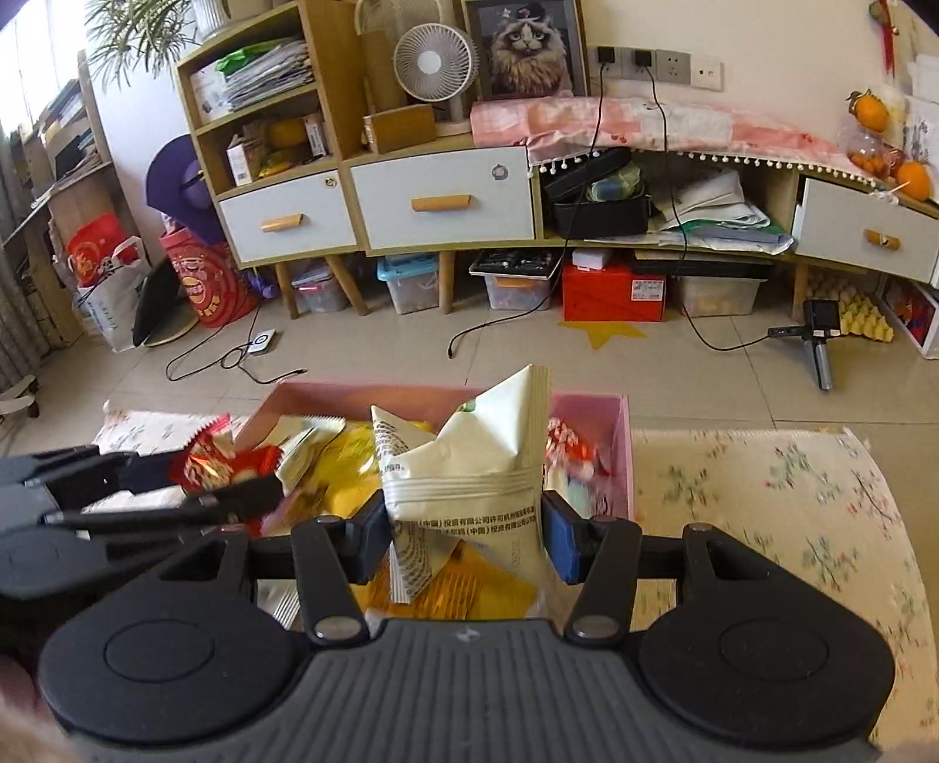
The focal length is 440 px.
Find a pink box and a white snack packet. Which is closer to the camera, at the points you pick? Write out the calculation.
Pink box: pixel (598, 417), depth ≈ 25.0 cm
White snack packet: pixel (470, 483), depth ≈ 11.2 cm
Comparison: 11.2 < 25.0
Closer: white snack packet
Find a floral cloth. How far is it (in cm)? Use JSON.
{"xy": [807, 499], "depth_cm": 20.8}
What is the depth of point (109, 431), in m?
0.367
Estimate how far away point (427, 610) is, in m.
0.155
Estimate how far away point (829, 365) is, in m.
0.634
